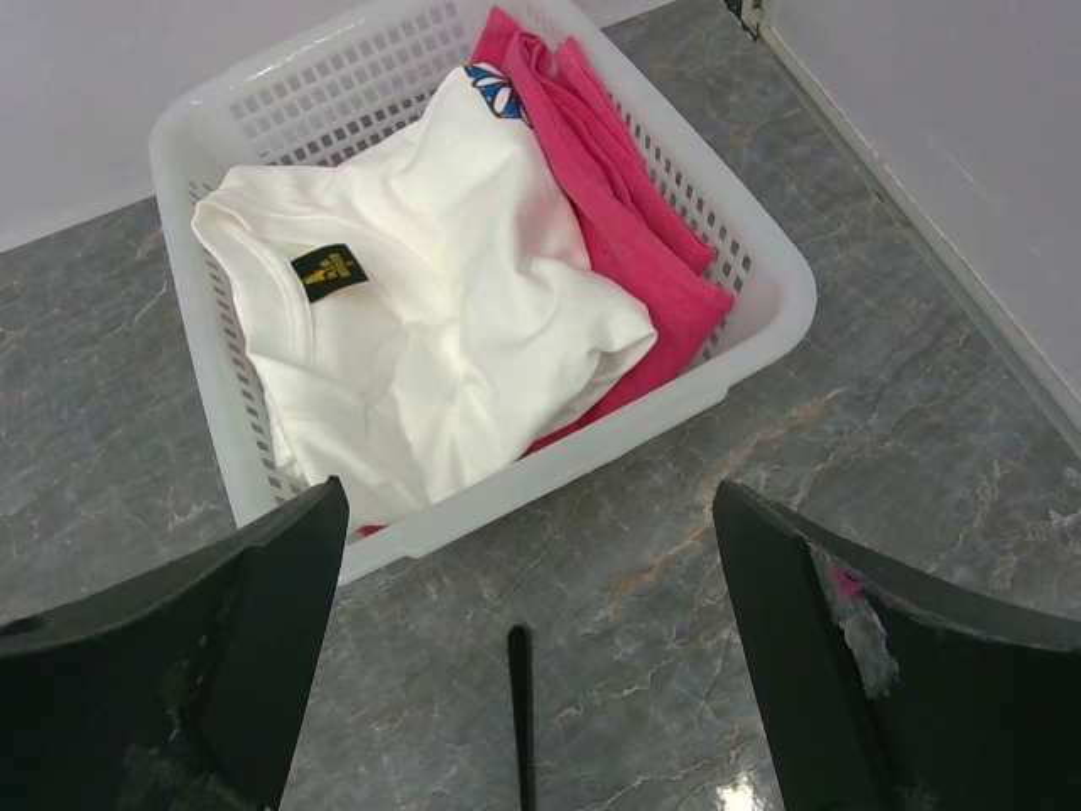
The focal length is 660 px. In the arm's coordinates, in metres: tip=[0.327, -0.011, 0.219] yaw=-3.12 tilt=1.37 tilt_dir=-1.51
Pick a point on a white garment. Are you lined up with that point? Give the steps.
White garment: at (423, 321)
Spot straight below the gripper: (613, 644)
Error right in the image ≈ -0.089 m
Error up in the image ≈ 0.165 m
Image right, in the arm's axes = (cos(yaw), sin(yaw)) = (cos(-3.12), sin(-3.12)) = (-1.000, -0.022)
Image up, in the arm's axes = (-sin(yaw), cos(yaw)) = (0.022, -1.000)
Move = error right · image right + error up · image up = -0.089 · (-1.000, -0.022) + 0.165 · (0.022, -1.000) = (0.093, -0.163) m
Target = tip + move = (0.327, -0.011) + (0.093, -0.163) = (0.420, -0.174) m
Distance to move = √(0.093² + (-0.163)²) = 0.188 m
Lined up (within 0.02 m)? 0.188 ≥ 0.02, so no
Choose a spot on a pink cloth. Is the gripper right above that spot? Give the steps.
Pink cloth: at (625, 220)
Spot straight below the gripper: (613, 644)
Error right in the image ≈ 0.027 m
Error up in the image ≈ 0.182 m
Image right, in the arm's axes = (cos(yaw), sin(yaw)) = (cos(-3.12), sin(-3.12)) = (-1.000, -0.022)
Image up, in the arm's axes = (-sin(yaw), cos(yaw)) = (0.022, -1.000)
Move = error right · image right + error up · image up = 0.027 · (-1.000, -0.022) + 0.182 · (0.022, -1.000) = (-0.023, -0.183) m
Target = tip + move = (0.327, -0.011) + (-0.023, -0.183) = (0.304, -0.194) m
Distance to move = √((-0.023)² + (-0.183)²) = 0.184 m
Lined up (within 0.02 m)? 0.184 ≥ 0.02, so no
